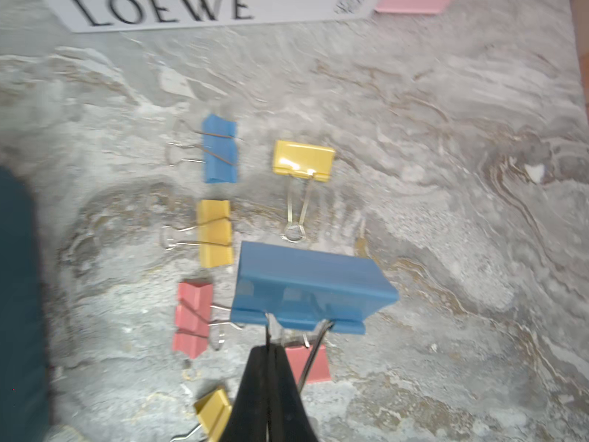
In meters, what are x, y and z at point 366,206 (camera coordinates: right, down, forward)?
(0.066, -0.013, 0.240)

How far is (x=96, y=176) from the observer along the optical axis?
19.3 cm

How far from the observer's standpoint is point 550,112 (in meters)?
0.285

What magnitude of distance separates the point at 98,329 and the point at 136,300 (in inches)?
1.43

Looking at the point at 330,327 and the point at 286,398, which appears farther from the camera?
the point at 330,327

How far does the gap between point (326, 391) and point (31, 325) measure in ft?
0.789

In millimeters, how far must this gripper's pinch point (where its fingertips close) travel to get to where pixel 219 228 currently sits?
125

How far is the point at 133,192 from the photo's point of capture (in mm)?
199

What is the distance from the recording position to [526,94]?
0.281m

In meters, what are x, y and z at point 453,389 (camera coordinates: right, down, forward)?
(0.146, 0.146, 0.247)

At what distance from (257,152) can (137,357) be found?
0.192 m

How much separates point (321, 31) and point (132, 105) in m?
0.187

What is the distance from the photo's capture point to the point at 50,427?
6.99 inches

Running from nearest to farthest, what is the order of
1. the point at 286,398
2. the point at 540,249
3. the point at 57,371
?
the point at 286,398 → the point at 57,371 → the point at 540,249

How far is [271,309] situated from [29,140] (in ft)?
0.825

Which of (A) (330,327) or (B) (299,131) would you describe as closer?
(A) (330,327)

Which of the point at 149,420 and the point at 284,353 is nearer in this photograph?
the point at 284,353

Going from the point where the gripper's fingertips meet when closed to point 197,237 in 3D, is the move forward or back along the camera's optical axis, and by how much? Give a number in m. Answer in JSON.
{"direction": "forward", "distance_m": 0.113}

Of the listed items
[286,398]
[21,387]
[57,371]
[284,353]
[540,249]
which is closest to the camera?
[286,398]

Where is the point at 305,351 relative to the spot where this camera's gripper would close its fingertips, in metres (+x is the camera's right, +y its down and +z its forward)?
(0.018, 0.054, 0.118)

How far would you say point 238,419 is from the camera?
6.0cm

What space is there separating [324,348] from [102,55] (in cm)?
30.7

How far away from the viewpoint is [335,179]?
23.6cm

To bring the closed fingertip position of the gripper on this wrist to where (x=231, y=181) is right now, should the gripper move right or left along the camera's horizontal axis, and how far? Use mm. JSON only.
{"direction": "left", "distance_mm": 46}

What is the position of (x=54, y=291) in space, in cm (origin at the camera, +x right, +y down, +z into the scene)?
(-19.6, 5.4, 18.2)

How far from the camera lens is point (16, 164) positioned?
7.12 inches

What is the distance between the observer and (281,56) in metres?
0.231
